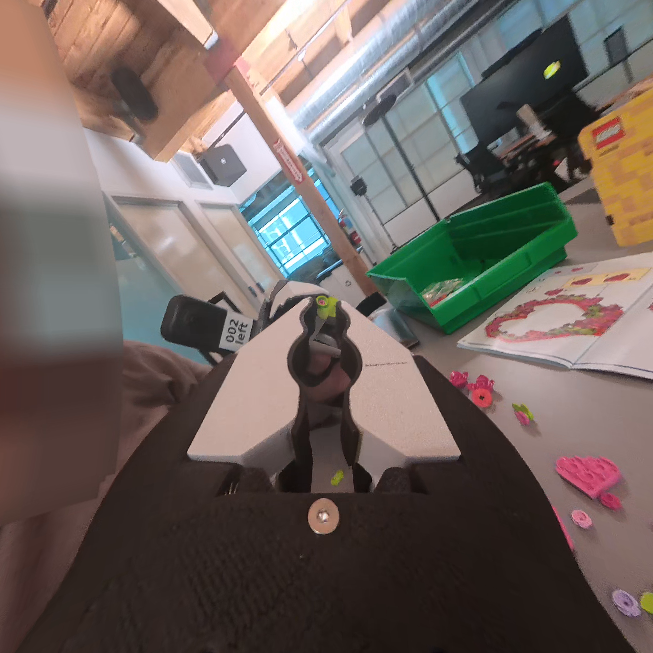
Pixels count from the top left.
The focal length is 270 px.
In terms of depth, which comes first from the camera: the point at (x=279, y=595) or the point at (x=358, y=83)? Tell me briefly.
I'd say the point at (x=279, y=595).
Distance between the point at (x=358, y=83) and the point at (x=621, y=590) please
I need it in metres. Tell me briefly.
Around 5.8 metres.
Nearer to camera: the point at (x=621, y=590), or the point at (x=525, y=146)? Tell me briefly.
That would be the point at (x=621, y=590).
